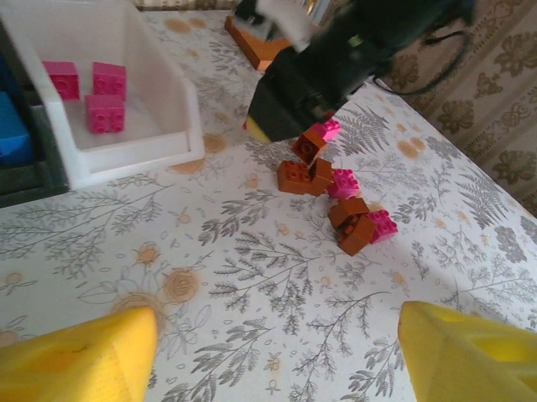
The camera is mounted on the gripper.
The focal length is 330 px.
1. After a horizontal flip of the image, would the pink brick at 105,109 sit on the right side of the blue brick at 15,141?
No.
2. A cursor meant for the blue brick at 15,141 was placed on the orange-brown brick at 294,176 by mistake. Which direction, as seen in this photo, corrects it: left or right?
Left.
3. Which side of the pink brick at 105,109 needs a block so the orange-brown brick at 294,176 can't slide sideways into it, left or right, from the camera's view?
Right.
